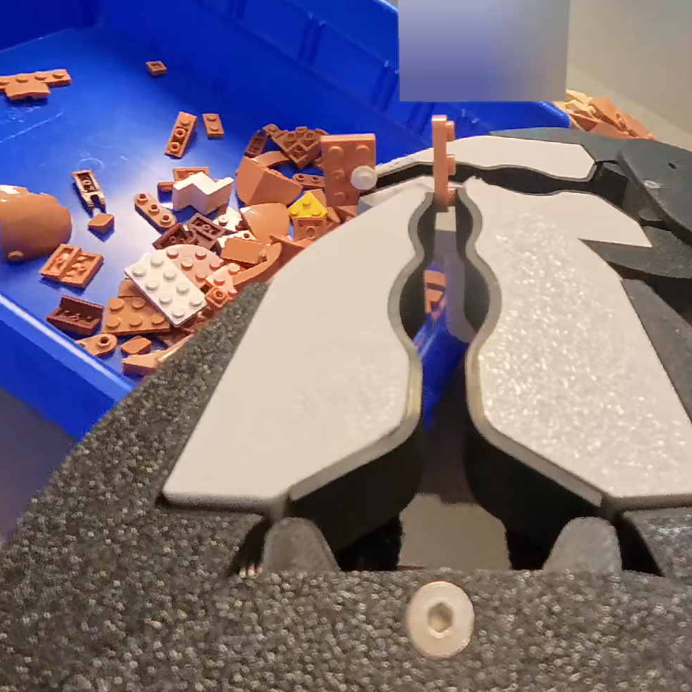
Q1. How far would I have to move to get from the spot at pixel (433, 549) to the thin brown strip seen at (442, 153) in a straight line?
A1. 7 inches.

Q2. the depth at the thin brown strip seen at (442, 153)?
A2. 5 inches.

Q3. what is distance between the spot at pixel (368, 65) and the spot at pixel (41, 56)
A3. 7 inches.

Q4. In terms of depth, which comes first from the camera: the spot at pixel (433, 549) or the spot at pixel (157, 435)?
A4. The spot at pixel (157, 435).

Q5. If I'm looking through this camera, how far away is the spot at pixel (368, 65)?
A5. 11 inches.

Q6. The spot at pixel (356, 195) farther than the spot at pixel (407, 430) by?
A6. 4 inches.

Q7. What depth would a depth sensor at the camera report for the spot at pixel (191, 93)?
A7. 13 inches.

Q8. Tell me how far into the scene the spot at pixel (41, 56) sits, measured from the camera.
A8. 12 inches.

